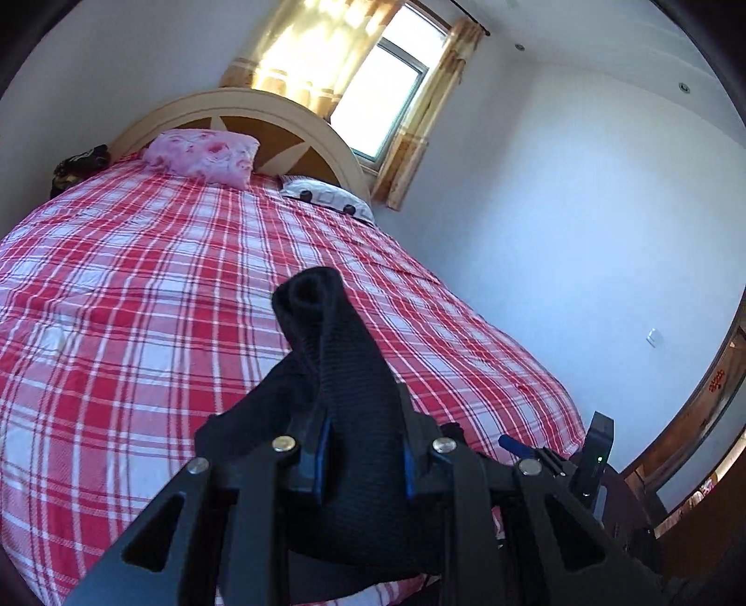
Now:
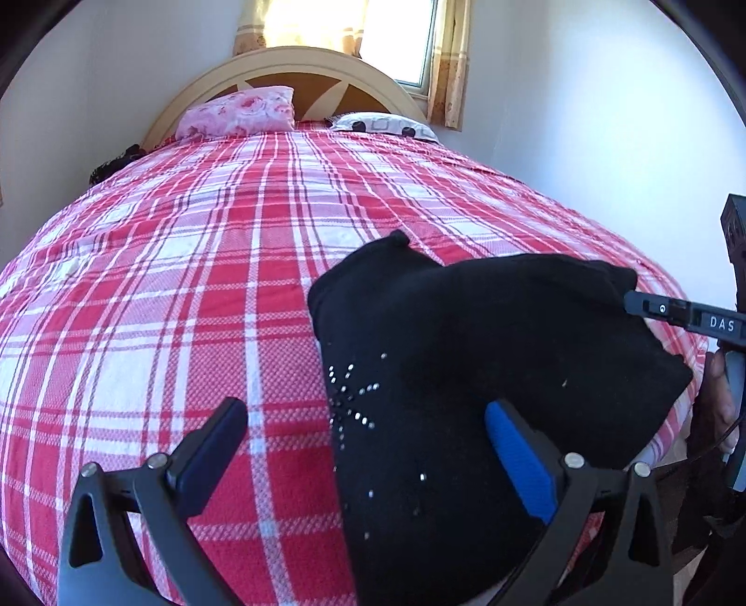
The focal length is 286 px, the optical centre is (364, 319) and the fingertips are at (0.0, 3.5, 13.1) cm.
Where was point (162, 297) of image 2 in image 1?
[158, 413]
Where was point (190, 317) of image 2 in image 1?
[185, 437]
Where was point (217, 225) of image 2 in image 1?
[184, 340]
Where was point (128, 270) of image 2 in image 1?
[119, 371]
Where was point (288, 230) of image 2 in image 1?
[238, 360]
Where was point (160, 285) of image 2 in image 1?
[153, 400]
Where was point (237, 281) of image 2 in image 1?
[209, 410]
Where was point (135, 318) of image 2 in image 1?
[143, 429]
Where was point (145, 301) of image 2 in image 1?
[146, 414]
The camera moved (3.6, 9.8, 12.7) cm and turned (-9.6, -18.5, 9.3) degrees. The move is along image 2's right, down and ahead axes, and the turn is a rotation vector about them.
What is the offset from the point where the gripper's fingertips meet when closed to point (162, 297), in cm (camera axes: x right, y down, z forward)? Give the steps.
Match in image 1: (158, 413)
Lens distortion: too large to triangulate
Estimated depth ≈ 17.6 cm
Right of the camera ≈ -15.2 cm
Down from the camera ≈ -1.7 cm
Offset = (right, down, depth) - fingertips = (-15.2, -1.7, 17.6) - (0.0, 3.5, 13.1) = (-15.2, -5.2, 4.5) cm
Between the fingers? no
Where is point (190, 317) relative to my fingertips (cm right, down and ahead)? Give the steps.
Match in image 1: (185, 437)
Lens distortion: too large to triangulate
Estimated depth ≈ 16.5 cm
Right of the camera ≈ -11.5 cm
Down from the camera ≈ -0.2 cm
Offset = (right, down, depth) - fingertips = (-11.5, -0.2, 16.5) - (0.0, 3.5, 13.1) = (-11.5, -3.7, 3.4) cm
Between the fingers? no
